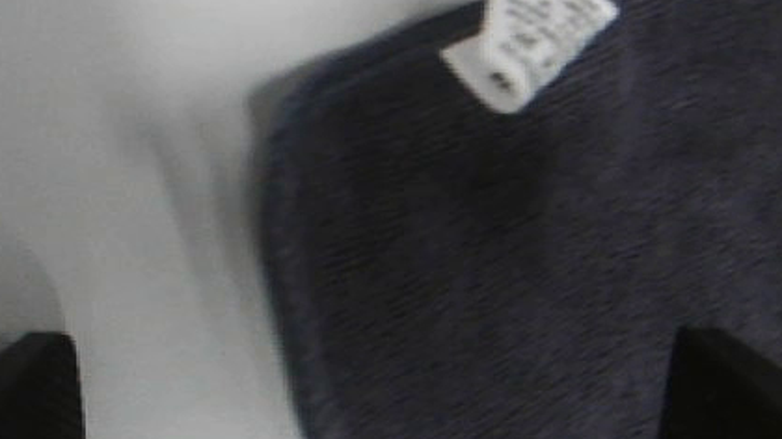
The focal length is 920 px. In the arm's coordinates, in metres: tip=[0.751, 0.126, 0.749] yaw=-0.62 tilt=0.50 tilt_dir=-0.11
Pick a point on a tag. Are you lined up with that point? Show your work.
Tag: at (542, 19)
Spot straight below the gripper: (310, 349)
Error right in the image ~ 0.033 m
Error up in the image ~ 0.050 m
Image right, in the arm's axes = (cos(yaw), sin(yaw)) = (cos(-0.62), sin(-0.62)) = (0.814, -0.581)
Image up, in the arm's axes = (-sin(yaw), cos(yaw)) = (0.581, 0.814)
Move = error right * image right + error up * image up = 0.033 * (0.814, -0.581) + 0.050 * (0.581, 0.814) = (0.056, 0.022) m
Goal = tip + move = (0.751, 0.126) + (0.056, 0.022) = (0.807, 0.148) m
Distance to move = sqrt(0.056**2 + 0.022**2) = 0.060 m
Lined up (within 0.02 m)? 0.060 >= 0.02, so no
